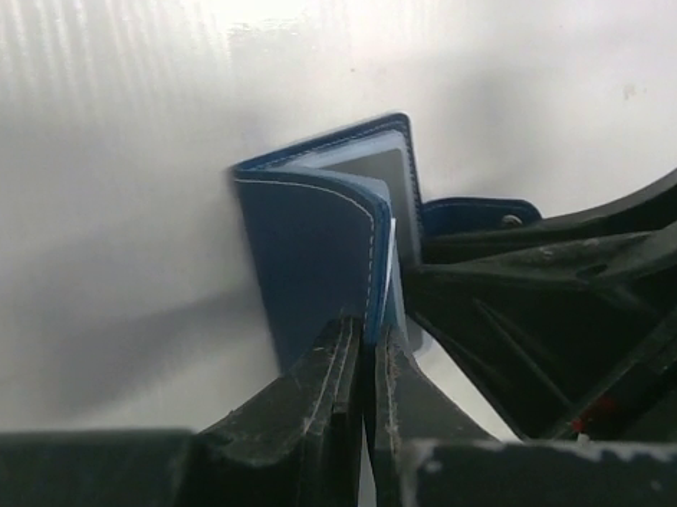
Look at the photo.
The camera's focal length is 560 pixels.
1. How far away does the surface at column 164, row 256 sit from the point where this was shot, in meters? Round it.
0.17 meters
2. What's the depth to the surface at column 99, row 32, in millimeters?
150 millimeters
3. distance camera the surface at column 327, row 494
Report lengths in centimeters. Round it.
7 centimeters
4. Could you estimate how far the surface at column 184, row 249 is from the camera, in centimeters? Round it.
18 centimeters
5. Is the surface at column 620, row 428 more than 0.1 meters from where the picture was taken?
yep
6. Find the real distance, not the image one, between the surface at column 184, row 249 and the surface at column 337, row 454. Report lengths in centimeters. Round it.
11 centimeters
